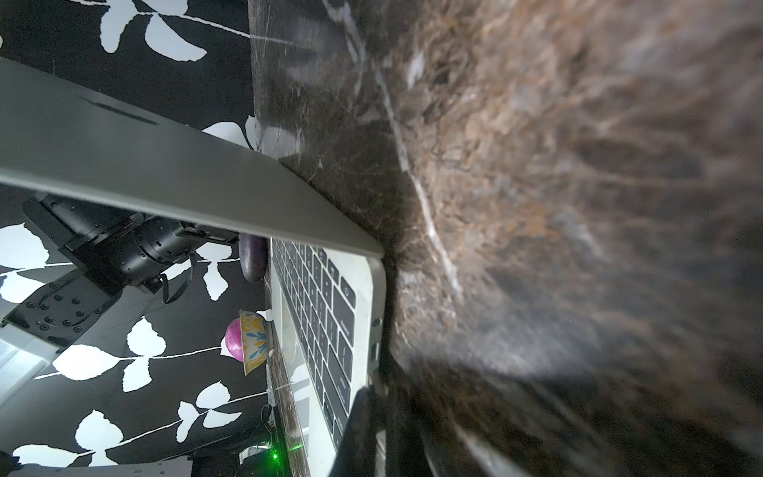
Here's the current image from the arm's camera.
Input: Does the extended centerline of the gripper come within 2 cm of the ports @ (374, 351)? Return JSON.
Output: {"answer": true}
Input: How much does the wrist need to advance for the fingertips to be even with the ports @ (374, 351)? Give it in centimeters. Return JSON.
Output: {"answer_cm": 1.3}
